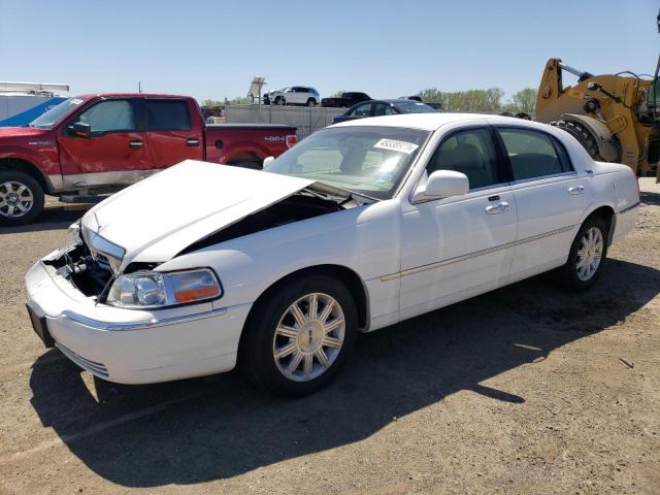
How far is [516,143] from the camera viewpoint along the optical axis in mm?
4652

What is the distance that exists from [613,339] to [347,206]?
7.91ft

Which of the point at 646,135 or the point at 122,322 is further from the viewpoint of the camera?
the point at 646,135

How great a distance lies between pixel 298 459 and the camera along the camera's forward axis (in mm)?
2891

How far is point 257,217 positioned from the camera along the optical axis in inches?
139

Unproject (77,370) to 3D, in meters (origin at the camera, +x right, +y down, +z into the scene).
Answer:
(-1.67, 0.81, 3.79)

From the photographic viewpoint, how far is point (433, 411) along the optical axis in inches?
132

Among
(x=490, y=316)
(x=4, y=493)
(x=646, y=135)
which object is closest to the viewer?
(x=4, y=493)

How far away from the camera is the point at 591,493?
2.68m

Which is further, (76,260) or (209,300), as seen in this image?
(76,260)

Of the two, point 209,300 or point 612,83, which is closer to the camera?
point 209,300

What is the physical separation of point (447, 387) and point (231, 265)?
5.28ft

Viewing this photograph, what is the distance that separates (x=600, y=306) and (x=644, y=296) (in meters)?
0.62

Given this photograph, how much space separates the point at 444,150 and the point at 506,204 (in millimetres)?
648

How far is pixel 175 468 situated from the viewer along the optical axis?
9.20 feet

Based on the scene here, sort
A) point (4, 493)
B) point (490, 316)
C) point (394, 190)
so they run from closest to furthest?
point (4, 493)
point (394, 190)
point (490, 316)

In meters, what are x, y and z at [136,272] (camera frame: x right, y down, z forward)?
(-1.01, 0.13, 3.01)

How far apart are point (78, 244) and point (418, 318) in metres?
2.68

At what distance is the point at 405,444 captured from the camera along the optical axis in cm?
303

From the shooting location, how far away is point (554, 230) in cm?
473

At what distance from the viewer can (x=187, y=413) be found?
331 cm

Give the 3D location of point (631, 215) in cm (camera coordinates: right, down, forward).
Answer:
(301, -32, 573)

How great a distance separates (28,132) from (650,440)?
8.58 meters
